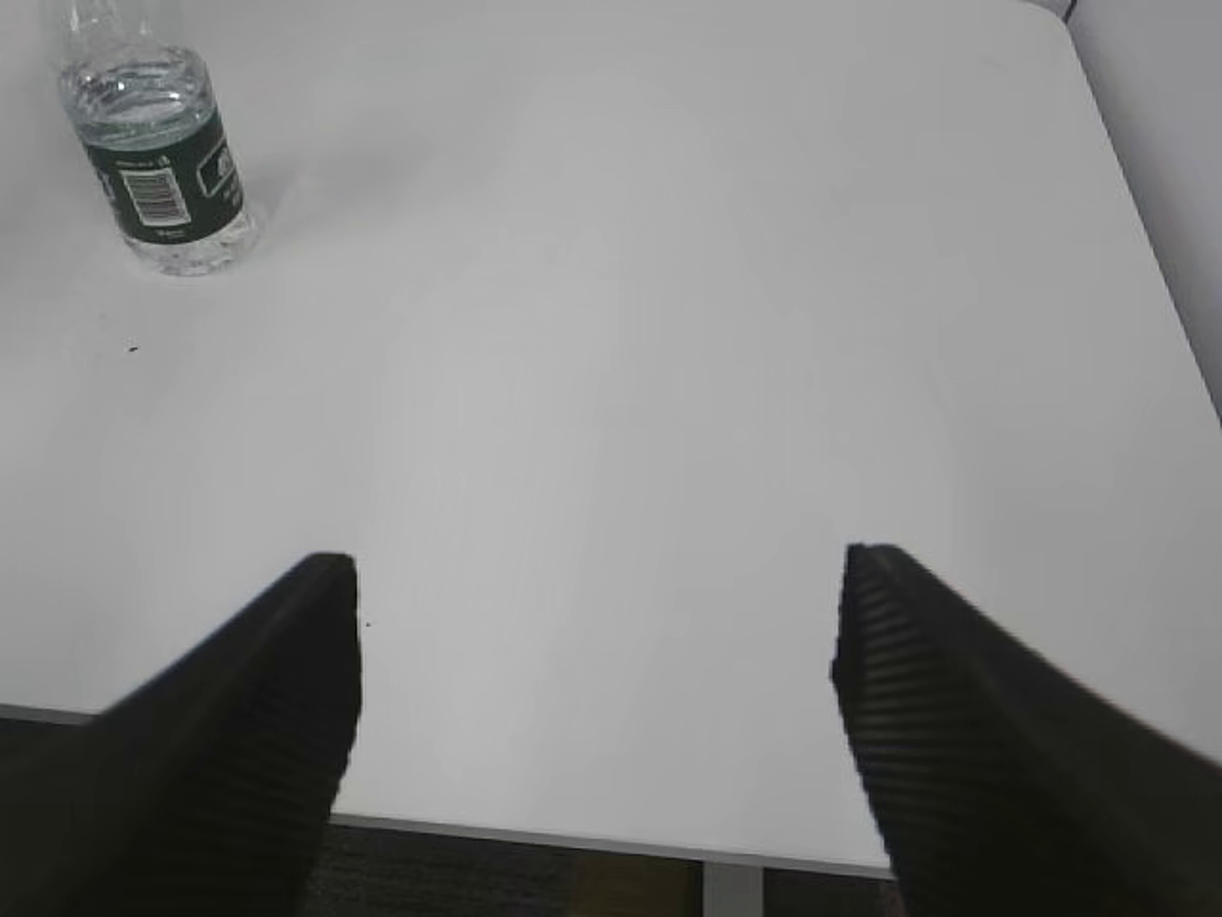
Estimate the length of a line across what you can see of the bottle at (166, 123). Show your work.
True size ≈ 5.4 cm
Opposite edges: (87, 150), (215, 107)
Size in the image = √((215 − 87)² + (150 − 107)²) = 135 px
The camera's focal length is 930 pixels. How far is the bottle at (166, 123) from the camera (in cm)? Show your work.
Depth = focal length × true size ÷ size in the image = 930 × 5.4 ÷ 135 = 37.2 cm
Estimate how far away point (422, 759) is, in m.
0.331
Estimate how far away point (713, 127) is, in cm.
55.2
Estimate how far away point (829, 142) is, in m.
0.553
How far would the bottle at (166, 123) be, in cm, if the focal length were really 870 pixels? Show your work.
Depth = focal length × true size ÷ size in the image = 870 × 5.4 ÷ 135 = 34.8 cm
